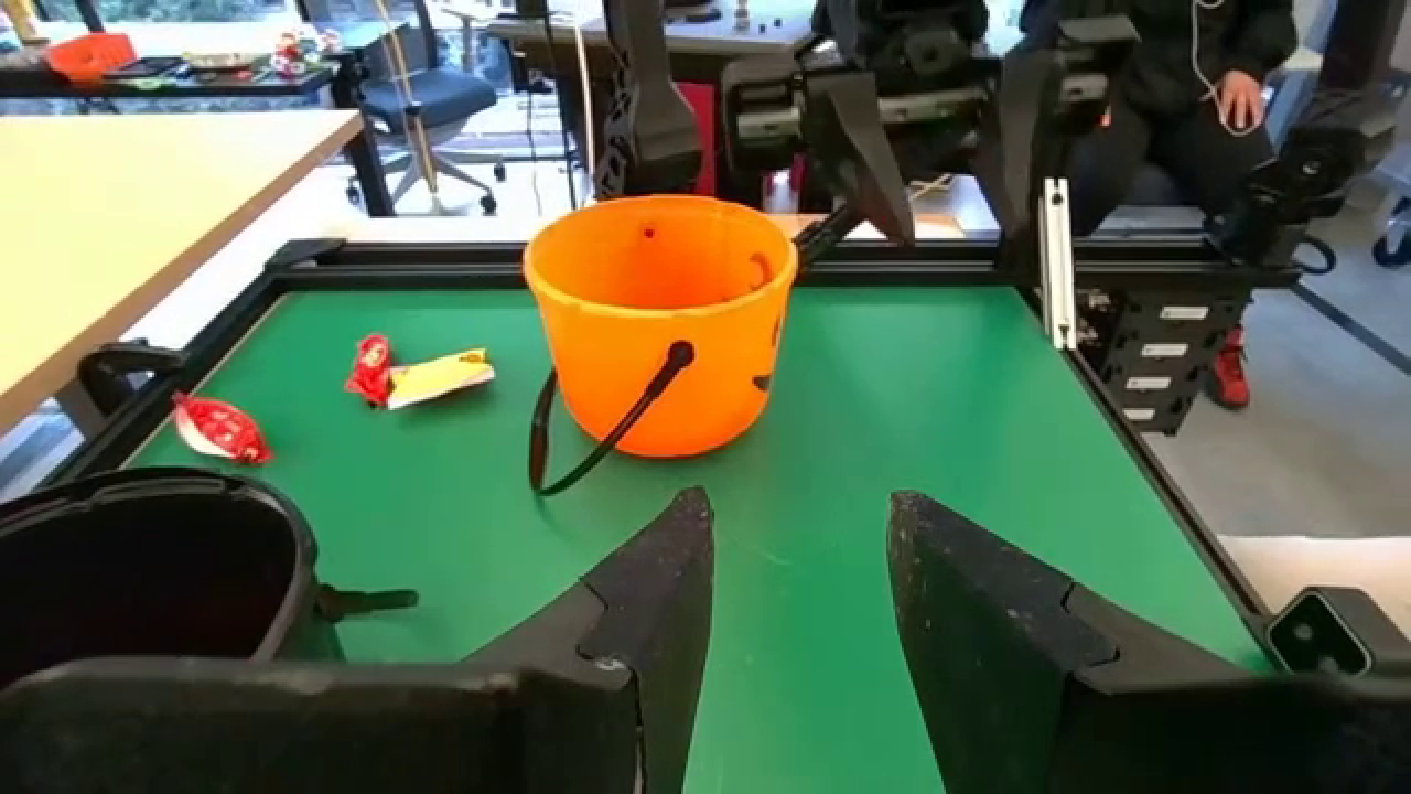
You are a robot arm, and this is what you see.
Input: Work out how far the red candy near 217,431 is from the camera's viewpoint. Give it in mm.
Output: 502 millimetres
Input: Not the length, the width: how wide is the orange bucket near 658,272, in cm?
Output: 14.8 centimetres
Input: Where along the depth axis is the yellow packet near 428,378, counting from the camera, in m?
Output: 0.548 metres
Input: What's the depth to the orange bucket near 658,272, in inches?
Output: 22.1 inches
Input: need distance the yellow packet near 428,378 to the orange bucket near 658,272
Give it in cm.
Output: 19.5 centimetres
